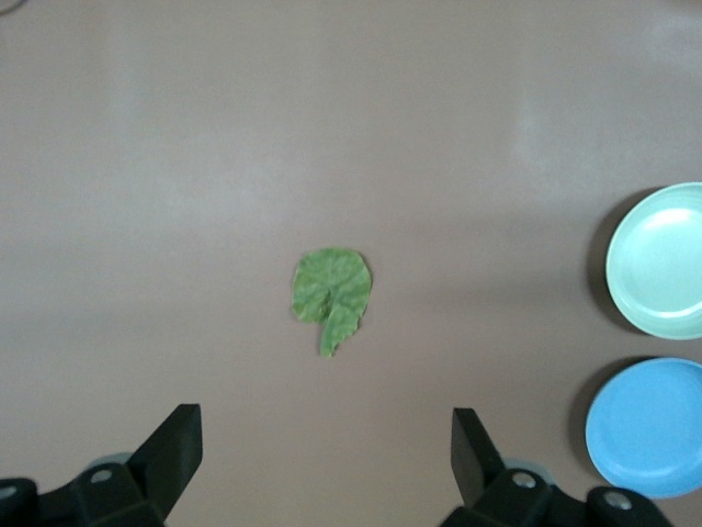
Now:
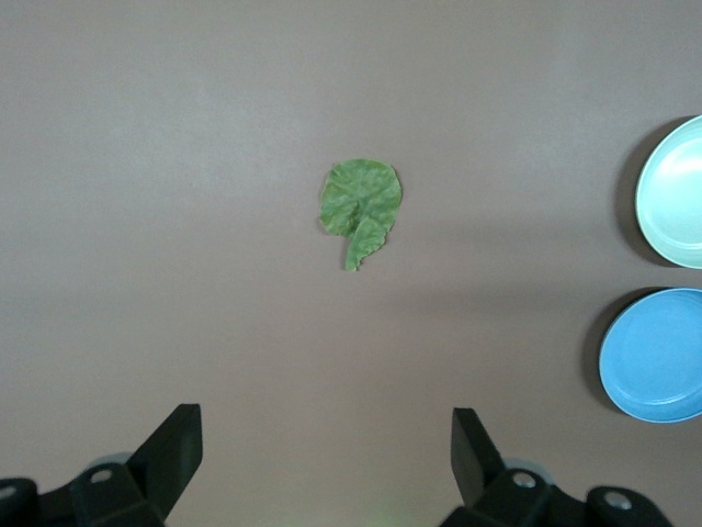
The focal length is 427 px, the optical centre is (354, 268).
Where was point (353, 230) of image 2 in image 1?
[326, 316]
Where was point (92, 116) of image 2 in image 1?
[68, 222]
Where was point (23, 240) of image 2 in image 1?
[6, 342]
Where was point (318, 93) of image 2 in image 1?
[283, 187]
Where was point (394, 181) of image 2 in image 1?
[362, 268]
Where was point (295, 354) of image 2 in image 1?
[277, 440]
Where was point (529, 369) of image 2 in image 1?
[514, 444]
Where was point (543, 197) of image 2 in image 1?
[514, 273]
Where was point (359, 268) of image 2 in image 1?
[334, 353]
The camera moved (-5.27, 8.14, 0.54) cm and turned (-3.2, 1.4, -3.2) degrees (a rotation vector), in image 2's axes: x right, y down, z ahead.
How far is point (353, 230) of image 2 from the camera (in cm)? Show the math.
Match in image 1: (326, 316)
Lens distortion: small
With the camera's turn undone = (326, 316) rotated by (3.2, -1.4, 3.2) degrees = (314, 290)
Parallax in y = 290 − 230 = 60 px
Pixels from centre = 290 − 268 = 22 px
Depth = (focal length × move down − pixels from centre × move ahead) / parallax = (427 × 8.14 − 22 × 0.54) / 60 = (3475.78 − 11.88) / 60 = 3463.9 / 60 = 57.7 cm
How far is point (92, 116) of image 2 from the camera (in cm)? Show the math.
Match in image 1: (68, 222)
Lens distortion: small
With the camera's turn undone = (68, 222) rotated by (3.2, -1.4, 3.2) degrees = (54, 180)
Parallax in y = 180 − 116 = 64 px
Pixels from centre = 180 − 268 = -88 px
Depth = (focal length × move down − pixels from centre × move ahead) / parallax = (427 × 8.14 − (-88) × 0.54) / 64 = (3475.78 − (-47.52)) / 64 = 3523.3 / 64 = 55.1 cm
